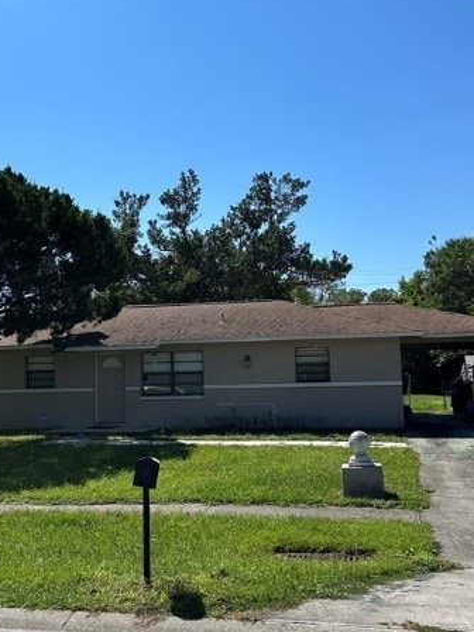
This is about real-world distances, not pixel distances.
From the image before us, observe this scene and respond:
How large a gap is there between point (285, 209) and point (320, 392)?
2782 cm

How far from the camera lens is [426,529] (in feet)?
27.9

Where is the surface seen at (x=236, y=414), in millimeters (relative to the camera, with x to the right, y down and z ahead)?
(-28, 2719, 20557)

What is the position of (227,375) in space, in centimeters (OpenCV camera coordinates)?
(-27, 168, 2078)

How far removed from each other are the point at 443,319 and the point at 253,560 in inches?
606

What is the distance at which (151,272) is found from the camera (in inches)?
1697

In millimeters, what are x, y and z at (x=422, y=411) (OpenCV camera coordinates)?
(6832, 3515, 27675)

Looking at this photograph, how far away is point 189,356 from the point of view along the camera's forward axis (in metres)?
21.2

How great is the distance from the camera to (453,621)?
560 centimetres

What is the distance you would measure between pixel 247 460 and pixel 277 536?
5794mm

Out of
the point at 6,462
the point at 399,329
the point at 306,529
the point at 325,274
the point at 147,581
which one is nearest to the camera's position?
the point at 147,581

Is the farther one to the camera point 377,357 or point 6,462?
point 377,357

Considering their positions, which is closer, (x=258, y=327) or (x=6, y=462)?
(x=6, y=462)

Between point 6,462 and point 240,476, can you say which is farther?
point 6,462

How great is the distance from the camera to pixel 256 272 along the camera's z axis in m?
43.4

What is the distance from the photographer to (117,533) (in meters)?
8.24

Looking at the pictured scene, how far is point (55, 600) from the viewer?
5991 mm

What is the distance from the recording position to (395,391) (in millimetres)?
19827

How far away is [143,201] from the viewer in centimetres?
4650

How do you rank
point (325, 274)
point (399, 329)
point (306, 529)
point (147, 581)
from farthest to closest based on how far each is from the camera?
point (325, 274), point (399, 329), point (306, 529), point (147, 581)

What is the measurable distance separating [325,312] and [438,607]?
16462mm

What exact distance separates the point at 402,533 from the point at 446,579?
148cm

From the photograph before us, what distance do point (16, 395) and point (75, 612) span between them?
17.3m
